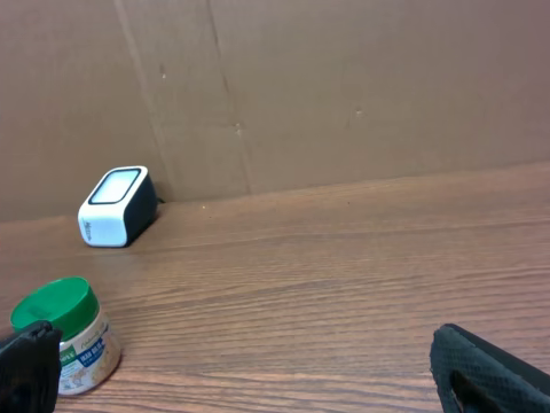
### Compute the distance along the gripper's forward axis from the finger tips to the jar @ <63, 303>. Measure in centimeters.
about 17.7 centimeters

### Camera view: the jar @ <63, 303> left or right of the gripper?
left

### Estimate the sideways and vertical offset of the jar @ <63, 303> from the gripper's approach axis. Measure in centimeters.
left: 16.3 centimeters / down: 13.5 centimeters

